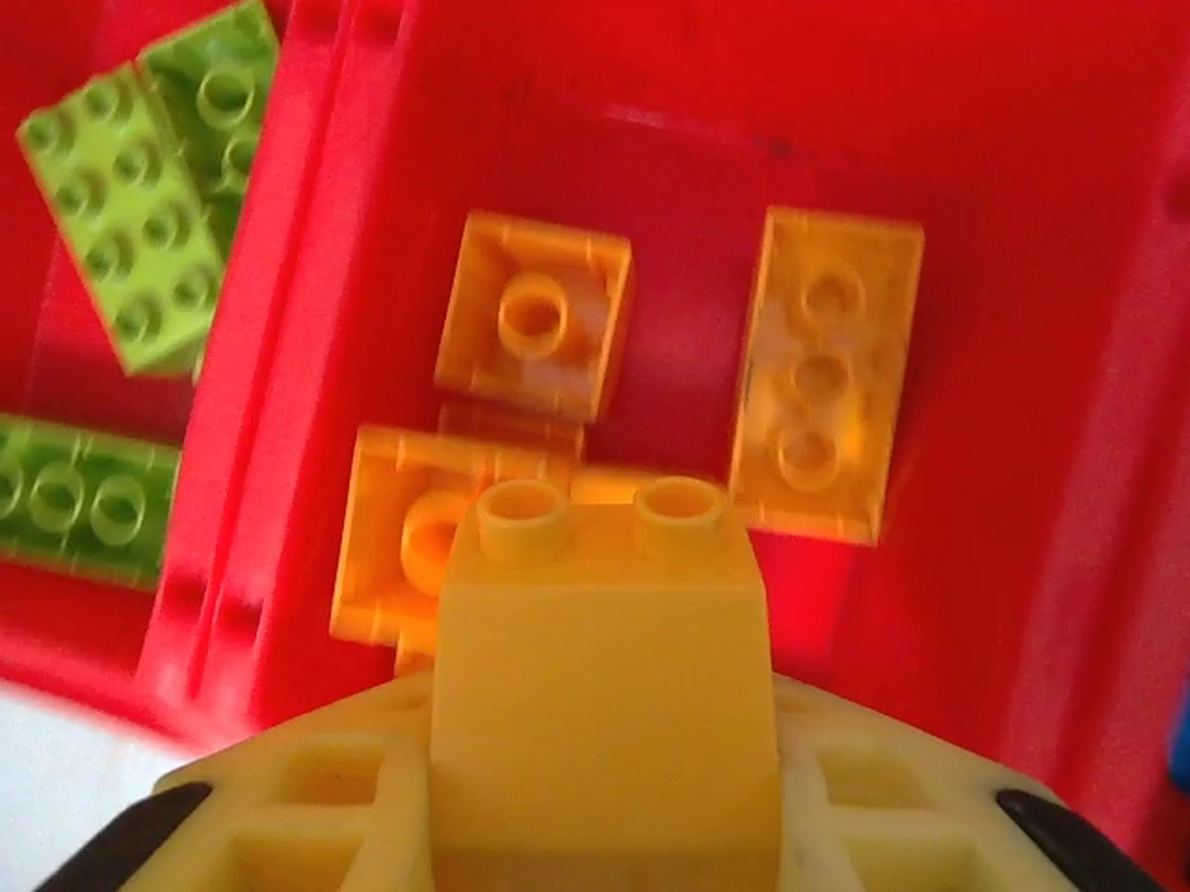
**Once the image is turned upside down by a half-turn rotation, is the orange-yellow lego at [415, 482] on the left or right of the yellow brick at [601, 725]?**
Right.

**If the image is turned a quarter turn clockwise, does the orange-yellow lego at [415, 482] end up lower or higher than the yellow brick at [601, 725]?**
Higher.

**To slide the lime brick at [84, 497] away from the centre of the photo, which side of it should you push on, right or left?**
Right.

**Measuring in pixels up from the bottom edge of the photo, is the lime brick at [84, 497] at a lesser height than the yellow brick at [601, 725]?**
No.

**Suppose a cable pulls the yellow brick at [601, 725] and the orange-yellow lego at [415, 482] toward the lens at the same speed. Does the orange-yellow lego at [415, 482] arrive first?**
No.

